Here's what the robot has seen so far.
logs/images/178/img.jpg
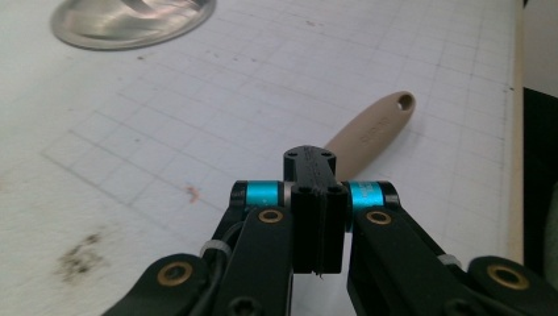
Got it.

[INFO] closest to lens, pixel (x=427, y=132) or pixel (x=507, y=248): pixel (x=507, y=248)
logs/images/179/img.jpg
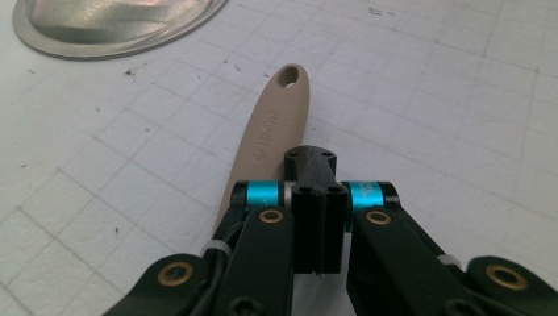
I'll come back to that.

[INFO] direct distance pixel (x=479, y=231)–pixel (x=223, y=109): 11.6 cm
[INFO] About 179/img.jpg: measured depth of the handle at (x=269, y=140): 9.7 cm
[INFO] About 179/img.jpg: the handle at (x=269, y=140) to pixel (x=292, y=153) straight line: 1.0 cm
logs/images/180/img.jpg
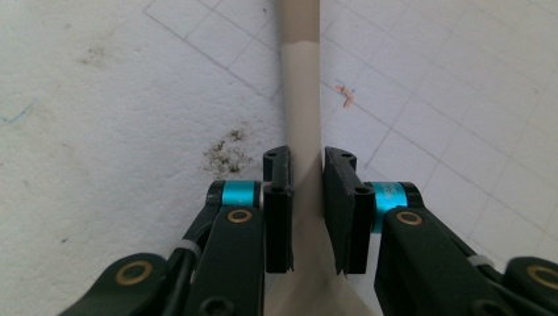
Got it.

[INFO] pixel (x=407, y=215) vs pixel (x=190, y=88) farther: pixel (x=190, y=88)
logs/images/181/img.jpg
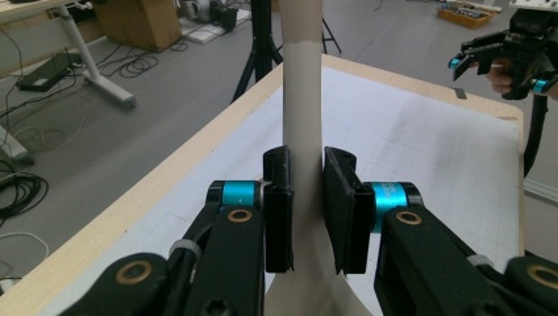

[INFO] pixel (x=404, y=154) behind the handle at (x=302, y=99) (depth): 43.8 cm
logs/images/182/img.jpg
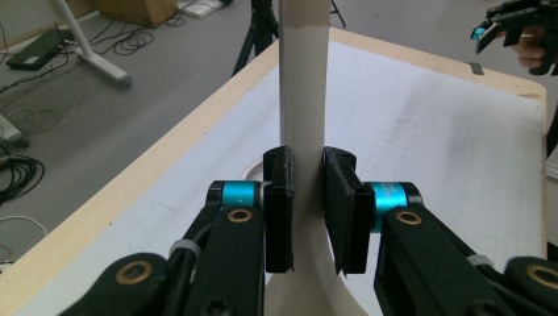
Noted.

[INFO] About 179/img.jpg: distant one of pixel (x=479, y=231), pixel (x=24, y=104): pixel (x=24, y=104)
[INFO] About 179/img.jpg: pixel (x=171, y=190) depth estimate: 11.6 cm
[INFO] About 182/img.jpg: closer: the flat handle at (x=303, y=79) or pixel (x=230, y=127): the flat handle at (x=303, y=79)
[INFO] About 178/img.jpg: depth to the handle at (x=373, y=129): 14.1 cm
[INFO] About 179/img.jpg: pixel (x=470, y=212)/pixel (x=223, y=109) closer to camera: pixel (x=470, y=212)
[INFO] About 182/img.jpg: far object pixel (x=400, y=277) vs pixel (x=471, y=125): pixel (x=471, y=125)
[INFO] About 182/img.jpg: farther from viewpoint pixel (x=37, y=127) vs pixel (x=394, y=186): pixel (x=37, y=127)
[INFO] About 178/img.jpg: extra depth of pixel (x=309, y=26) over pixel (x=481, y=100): 5.9 cm
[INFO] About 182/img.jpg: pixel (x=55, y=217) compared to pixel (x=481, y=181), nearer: pixel (x=481, y=181)
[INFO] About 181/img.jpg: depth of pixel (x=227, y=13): 217.5 cm
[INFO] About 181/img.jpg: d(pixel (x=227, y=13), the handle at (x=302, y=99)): 237.8 cm
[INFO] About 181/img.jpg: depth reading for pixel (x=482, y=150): 54.4 cm
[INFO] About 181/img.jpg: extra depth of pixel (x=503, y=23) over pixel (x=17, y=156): 112.7 cm
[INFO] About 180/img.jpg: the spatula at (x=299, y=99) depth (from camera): 10.1 cm
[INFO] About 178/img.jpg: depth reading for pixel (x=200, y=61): 22.0 cm
